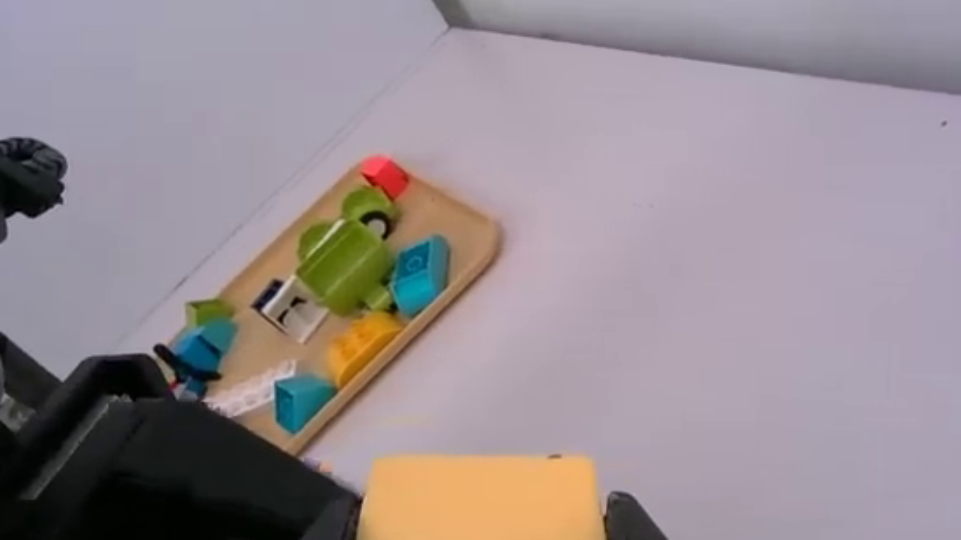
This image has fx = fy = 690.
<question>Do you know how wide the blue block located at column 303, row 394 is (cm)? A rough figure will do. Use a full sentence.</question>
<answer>Width-wise, the blue block located at column 303, row 394 comes in at 4 cm.</answer>
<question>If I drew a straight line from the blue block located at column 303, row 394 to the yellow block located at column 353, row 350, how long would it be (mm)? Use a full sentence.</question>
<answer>The blue block located at column 303, row 394 and the yellow block located at column 353, row 350 sit about 44 mm from each other.</answer>
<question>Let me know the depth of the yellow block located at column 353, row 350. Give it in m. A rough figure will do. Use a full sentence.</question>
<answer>The yellow block located at column 353, row 350 lies at roughly 0.47 m from the camera.</answer>
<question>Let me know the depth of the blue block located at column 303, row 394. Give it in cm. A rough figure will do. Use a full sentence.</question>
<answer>Seen from the camera, the blue block located at column 303, row 394 lies at a depth of 46 cm.</answer>
